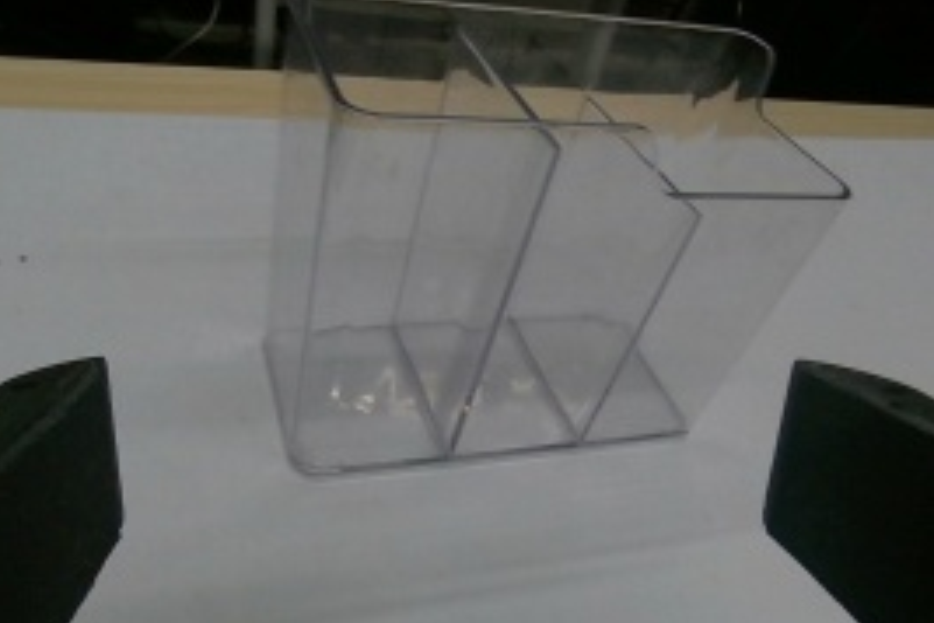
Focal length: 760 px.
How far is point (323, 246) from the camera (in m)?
0.158
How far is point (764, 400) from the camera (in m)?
0.258
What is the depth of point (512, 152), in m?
0.147
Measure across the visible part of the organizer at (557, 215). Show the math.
Physical size ≈ 11.4 cm
Edges: (543, 446), (574, 16)
Size in pixels = √((574 - 543)² + (446 - 16)²) = 431 px
